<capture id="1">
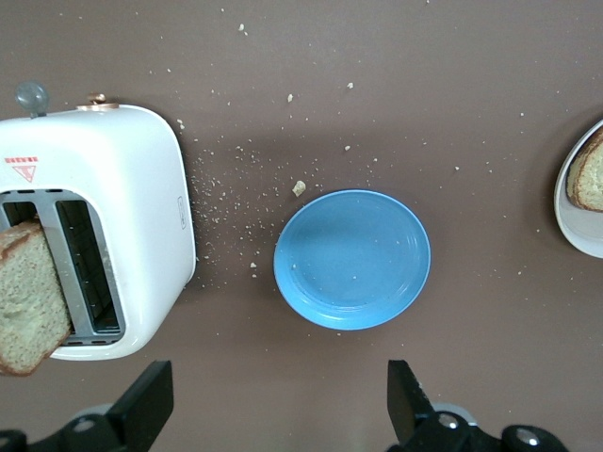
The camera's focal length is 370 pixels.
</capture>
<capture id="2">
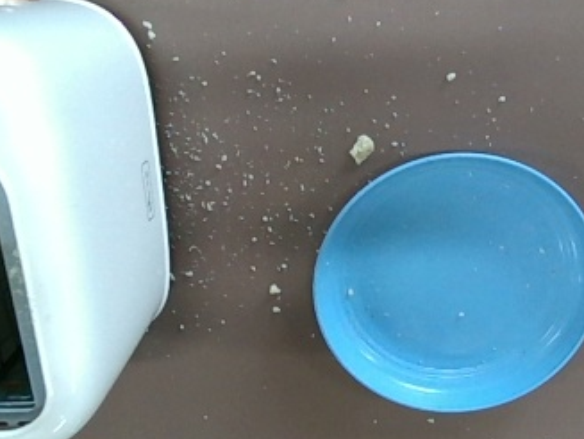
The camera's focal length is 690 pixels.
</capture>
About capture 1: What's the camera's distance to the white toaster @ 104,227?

It's 29.1 cm away.

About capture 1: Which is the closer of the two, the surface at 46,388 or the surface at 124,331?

The surface at 124,331.

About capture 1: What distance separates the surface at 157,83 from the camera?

Estimated at 40.0 cm.

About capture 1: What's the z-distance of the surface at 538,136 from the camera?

About 42.6 cm from the camera.

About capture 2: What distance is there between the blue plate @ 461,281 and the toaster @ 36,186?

It comes to 29.0 cm.

